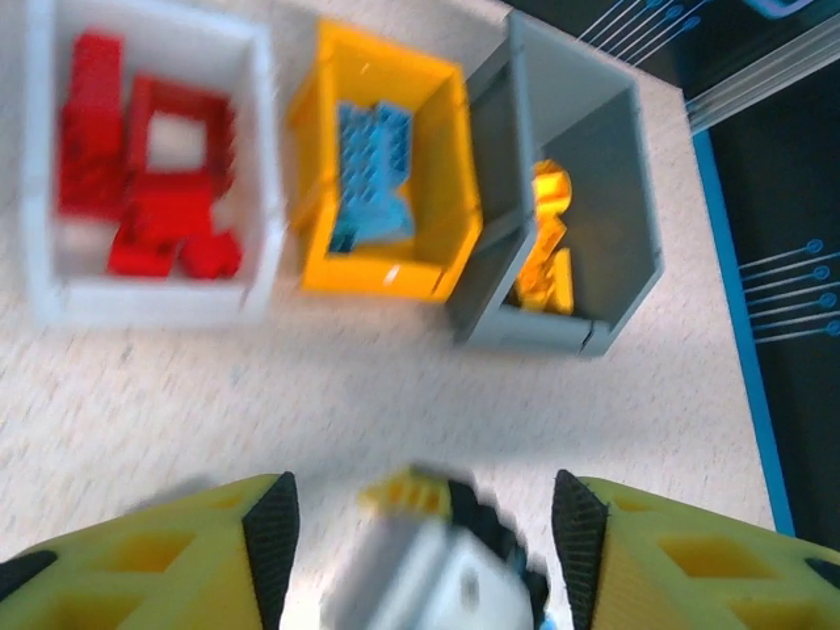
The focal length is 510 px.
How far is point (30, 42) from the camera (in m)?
0.244
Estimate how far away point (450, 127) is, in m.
0.386
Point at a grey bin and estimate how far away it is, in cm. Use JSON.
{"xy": [546, 99], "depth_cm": 47.6}
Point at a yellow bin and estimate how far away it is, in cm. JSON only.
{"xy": [360, 68], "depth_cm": 37.8}
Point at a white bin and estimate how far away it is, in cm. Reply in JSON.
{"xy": [197, 46], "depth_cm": 31.1}
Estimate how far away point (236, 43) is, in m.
0.313
